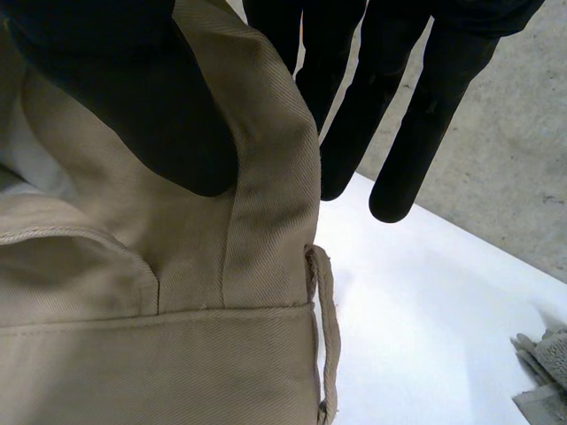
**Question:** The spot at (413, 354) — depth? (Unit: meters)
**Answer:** 0.265 meters

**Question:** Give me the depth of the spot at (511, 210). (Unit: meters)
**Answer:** 0.570 meters

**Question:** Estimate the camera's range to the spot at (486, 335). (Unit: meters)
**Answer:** 0.327 meters

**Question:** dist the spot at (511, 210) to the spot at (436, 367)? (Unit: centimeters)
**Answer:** 42.2 centimeters

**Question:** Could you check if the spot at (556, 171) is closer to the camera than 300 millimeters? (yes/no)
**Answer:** no

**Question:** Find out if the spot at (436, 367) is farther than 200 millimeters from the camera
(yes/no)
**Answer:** yes

